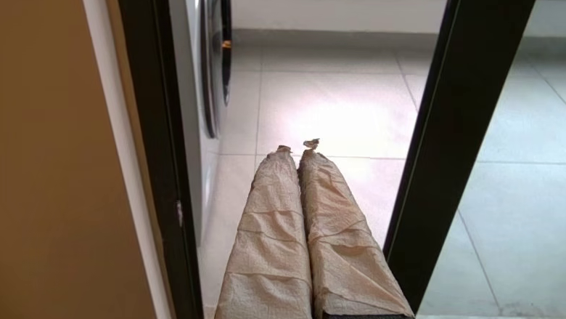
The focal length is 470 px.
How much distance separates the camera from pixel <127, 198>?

56.2 centimeters

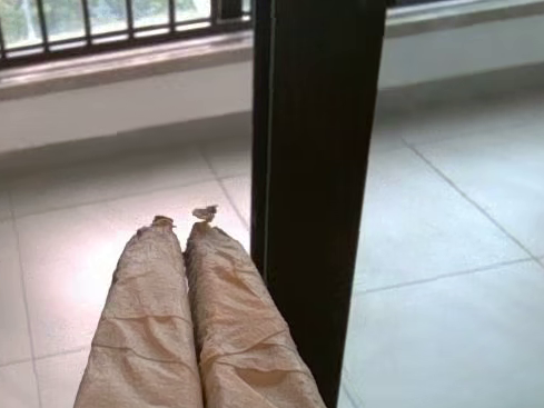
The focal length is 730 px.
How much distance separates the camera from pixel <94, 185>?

218.2 centimeters

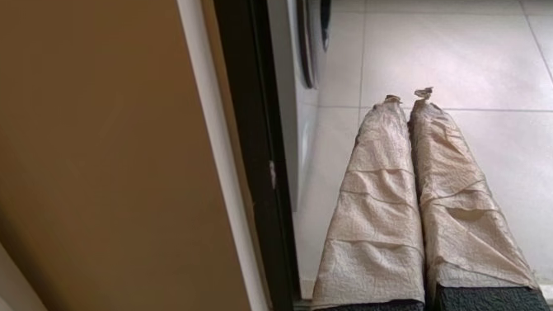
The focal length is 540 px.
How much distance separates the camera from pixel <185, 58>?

51.0 centimeters

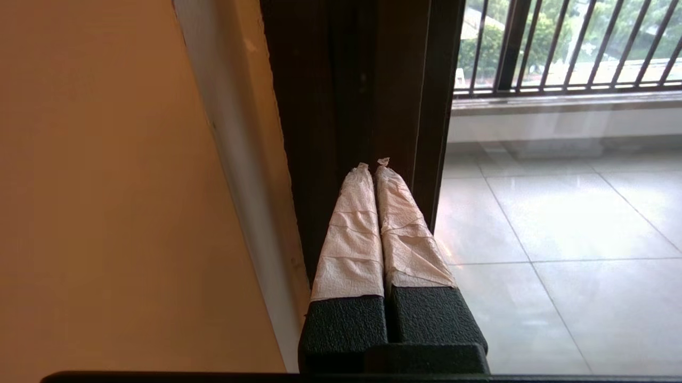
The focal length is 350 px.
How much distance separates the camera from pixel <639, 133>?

203.9 centimeters

